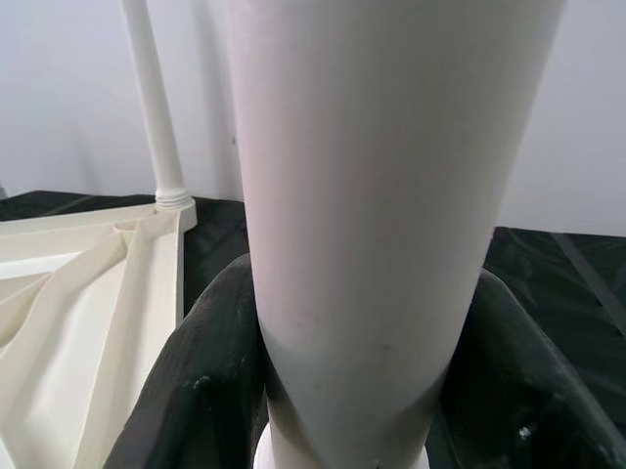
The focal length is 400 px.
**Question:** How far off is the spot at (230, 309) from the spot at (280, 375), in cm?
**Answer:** 1.3 centimetres

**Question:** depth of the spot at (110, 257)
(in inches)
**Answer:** 16.8 inches

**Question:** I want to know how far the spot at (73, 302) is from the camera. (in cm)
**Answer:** 37.5 centimetres

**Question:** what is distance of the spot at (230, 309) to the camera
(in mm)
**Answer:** 64 millimetres

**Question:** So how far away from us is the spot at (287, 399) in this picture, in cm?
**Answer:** 6.5 centimetres

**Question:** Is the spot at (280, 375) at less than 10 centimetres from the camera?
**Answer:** yep

